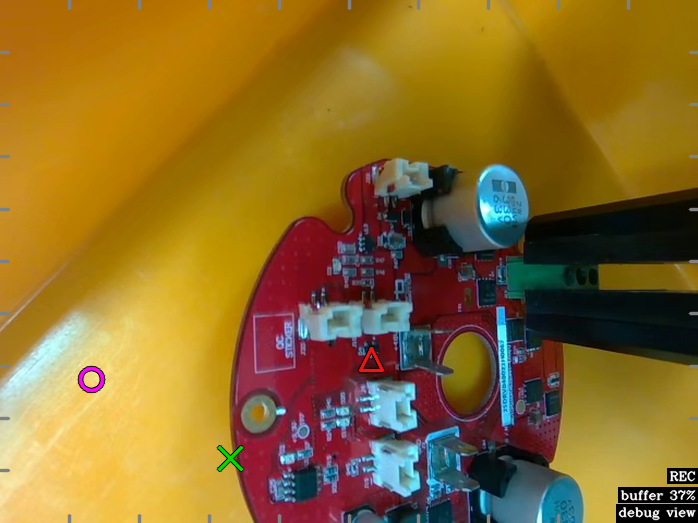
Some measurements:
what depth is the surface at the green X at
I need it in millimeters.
approx. 83 millimetres
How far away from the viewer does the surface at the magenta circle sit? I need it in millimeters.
approx. 73 millimetres
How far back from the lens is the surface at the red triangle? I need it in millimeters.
approx. 84 millimetres
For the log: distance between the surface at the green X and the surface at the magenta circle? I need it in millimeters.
approx. 30 millimetres
